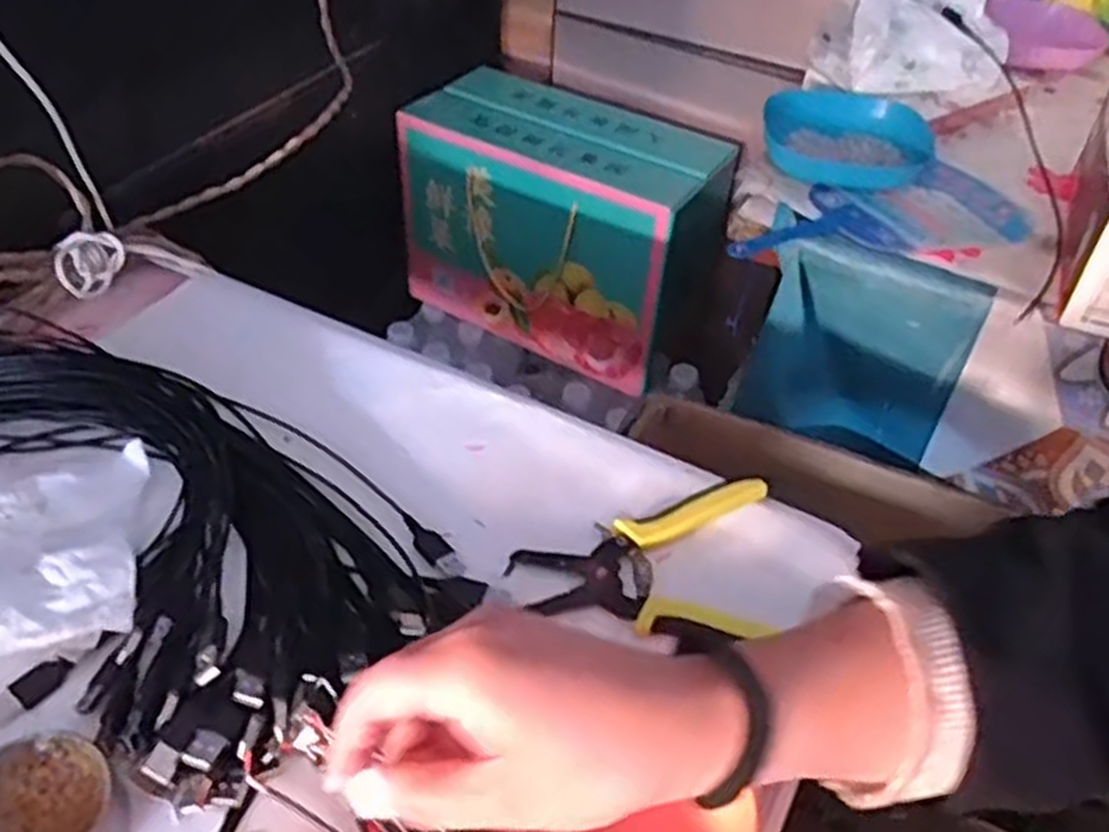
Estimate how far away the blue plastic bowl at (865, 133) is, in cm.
78.0
